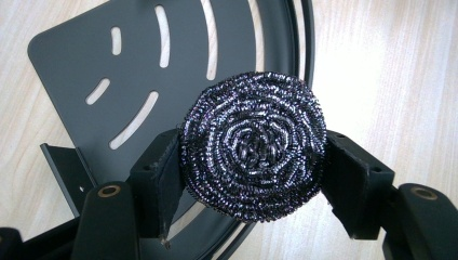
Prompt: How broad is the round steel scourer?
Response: 4.5 cm

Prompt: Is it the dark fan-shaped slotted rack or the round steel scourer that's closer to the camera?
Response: the round steel scourer

